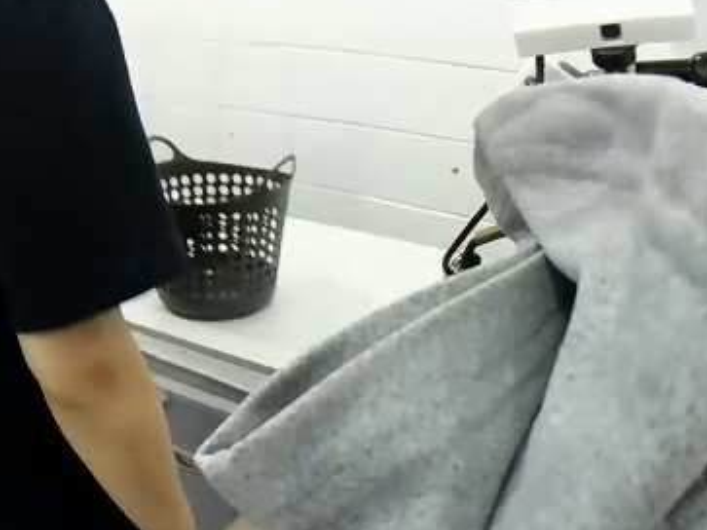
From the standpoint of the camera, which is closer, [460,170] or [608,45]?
[608,45]

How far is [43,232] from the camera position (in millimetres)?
395

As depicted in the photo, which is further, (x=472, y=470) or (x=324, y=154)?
(x=324, y=154)

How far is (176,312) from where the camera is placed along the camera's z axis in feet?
3.349

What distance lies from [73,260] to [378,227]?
4.754 ft

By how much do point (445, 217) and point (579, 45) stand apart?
1482 millimetres

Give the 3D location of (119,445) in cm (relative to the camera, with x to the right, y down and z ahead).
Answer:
(-16.5, 12.3, 46.3)

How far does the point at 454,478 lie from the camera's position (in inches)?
4.19

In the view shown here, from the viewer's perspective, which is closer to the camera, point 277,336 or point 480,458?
point 480,458

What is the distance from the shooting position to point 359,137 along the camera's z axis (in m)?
1.797

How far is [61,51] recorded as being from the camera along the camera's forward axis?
0.384 metres

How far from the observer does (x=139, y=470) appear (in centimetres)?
48.0

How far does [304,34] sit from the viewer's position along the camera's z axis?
5.870ft

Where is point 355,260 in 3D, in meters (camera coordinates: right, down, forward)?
(0.003, -0.009, 1.275)

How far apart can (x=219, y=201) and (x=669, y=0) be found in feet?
2.440

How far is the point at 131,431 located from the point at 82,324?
9.3cm

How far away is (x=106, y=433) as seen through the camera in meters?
0.454

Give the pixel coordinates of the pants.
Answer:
[659,439]
